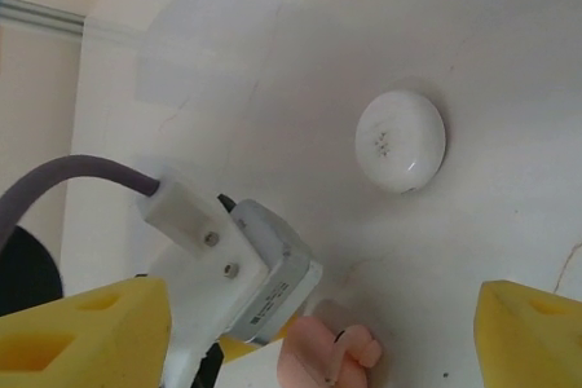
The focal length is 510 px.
Question: Is it true that the white round disc at column 401, row 141 is anywhere but the right half of the image?
Answer: No.

Question: If the image were rotated by four quarter turns, would the white round disc at column 401, row 141 sit on the left or right?
Answer: Right.

